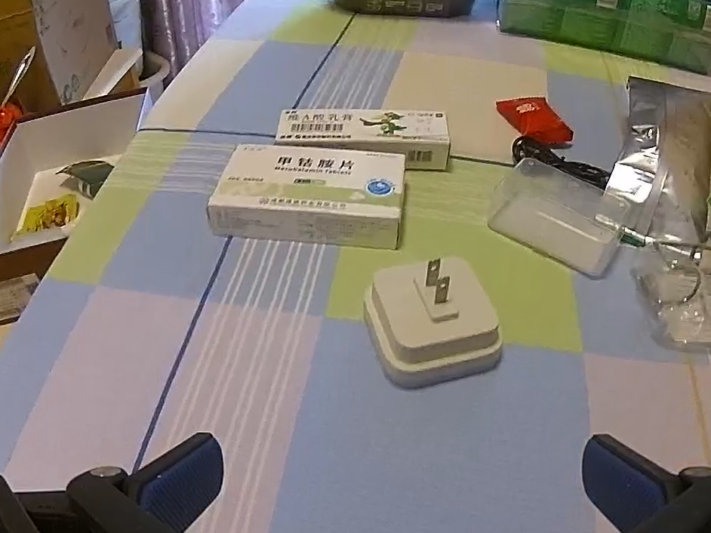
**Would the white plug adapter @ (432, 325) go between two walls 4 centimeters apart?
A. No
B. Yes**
A

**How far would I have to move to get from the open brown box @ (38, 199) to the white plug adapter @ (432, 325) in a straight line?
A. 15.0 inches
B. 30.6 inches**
B

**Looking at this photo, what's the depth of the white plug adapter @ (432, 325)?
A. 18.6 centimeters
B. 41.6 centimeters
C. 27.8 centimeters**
C

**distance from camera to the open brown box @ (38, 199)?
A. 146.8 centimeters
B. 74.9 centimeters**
B

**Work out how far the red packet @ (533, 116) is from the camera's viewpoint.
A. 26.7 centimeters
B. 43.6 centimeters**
B

